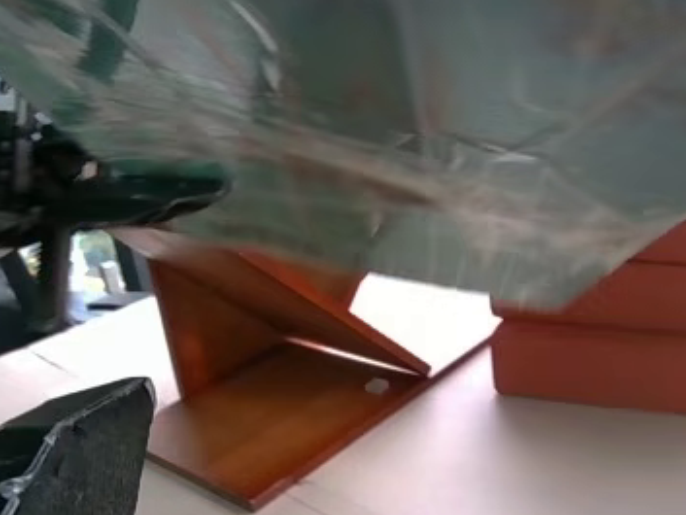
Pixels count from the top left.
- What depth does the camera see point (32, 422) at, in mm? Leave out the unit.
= 80
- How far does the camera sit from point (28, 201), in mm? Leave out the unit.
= 283
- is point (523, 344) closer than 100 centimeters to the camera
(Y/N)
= Y
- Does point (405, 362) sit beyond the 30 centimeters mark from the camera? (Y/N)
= Y
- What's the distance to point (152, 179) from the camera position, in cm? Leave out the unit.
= 30.4
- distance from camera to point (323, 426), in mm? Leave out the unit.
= 509
